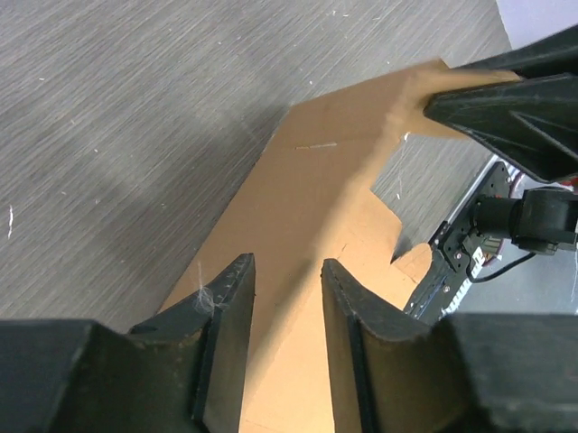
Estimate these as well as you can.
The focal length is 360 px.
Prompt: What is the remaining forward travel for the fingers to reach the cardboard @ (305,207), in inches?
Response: 1.7 in.

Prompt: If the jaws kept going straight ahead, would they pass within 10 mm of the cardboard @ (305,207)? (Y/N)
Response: N.

